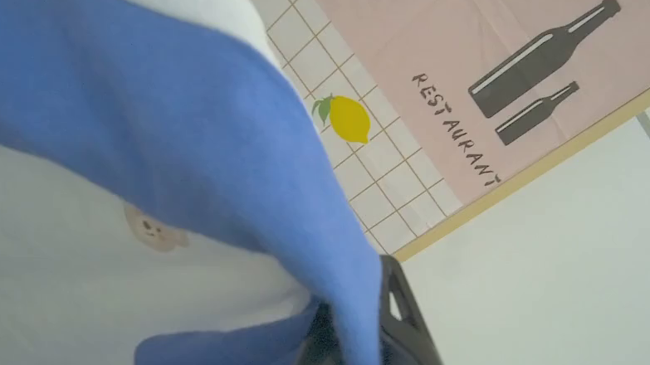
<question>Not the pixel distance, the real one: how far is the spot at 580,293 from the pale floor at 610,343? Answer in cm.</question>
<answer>About 11.7 centimetres.</answer>
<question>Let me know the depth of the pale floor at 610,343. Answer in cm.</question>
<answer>About 68.1 centimetres.</answer>
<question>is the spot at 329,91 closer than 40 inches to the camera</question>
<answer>Yep.</answer>
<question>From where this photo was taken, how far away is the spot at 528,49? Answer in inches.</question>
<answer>About 19.2 inches.</answer>
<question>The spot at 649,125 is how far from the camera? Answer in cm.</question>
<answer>About 61.2 centimetres.</answer>
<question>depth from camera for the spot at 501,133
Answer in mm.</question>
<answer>About 512 millimetres.</answer>
